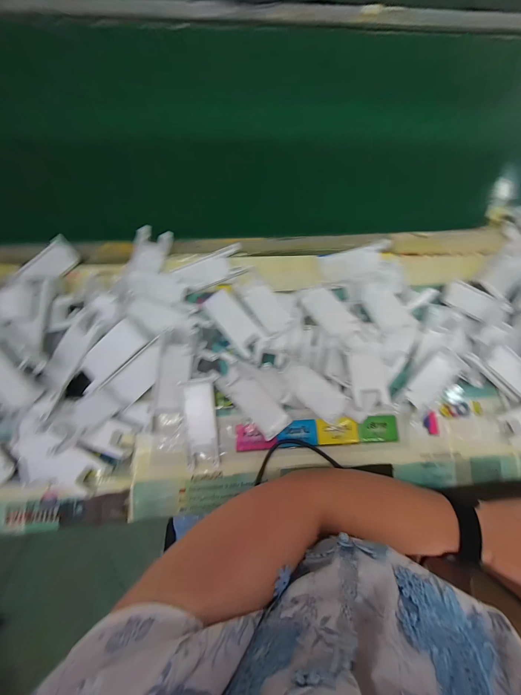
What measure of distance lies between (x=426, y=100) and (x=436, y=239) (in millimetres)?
500

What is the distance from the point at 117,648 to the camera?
140 millimetres

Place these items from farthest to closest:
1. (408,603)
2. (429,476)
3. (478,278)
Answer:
(478,278)
(429,476)
(408,603)

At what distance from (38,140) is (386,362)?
29.56 inches

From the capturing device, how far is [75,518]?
29.3cm

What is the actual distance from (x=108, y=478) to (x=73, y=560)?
1.140 m

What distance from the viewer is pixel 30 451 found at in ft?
0.947

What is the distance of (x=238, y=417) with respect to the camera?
1.060 feet

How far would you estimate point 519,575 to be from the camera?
246 millimetres

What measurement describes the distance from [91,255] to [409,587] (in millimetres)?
481

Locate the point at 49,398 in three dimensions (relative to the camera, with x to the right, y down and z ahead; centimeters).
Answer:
(-23.8, 5.7, 28.6)

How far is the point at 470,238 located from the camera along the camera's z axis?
385 millimetres

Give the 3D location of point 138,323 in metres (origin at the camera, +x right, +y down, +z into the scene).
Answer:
(-0.148, -0.030, 0.309)

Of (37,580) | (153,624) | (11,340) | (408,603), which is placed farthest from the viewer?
(37,580)

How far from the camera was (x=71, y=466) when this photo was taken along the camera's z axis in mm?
292

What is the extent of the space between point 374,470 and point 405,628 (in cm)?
15.4

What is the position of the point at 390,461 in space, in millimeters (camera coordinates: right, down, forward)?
(165, 144, 321)

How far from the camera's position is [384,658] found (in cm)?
16.4

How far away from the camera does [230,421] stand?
322mm

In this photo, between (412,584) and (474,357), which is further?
(474,357)

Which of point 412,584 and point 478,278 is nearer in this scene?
point 412,584

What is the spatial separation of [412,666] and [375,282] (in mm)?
346

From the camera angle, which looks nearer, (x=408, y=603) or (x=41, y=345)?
(x=408, y=603)
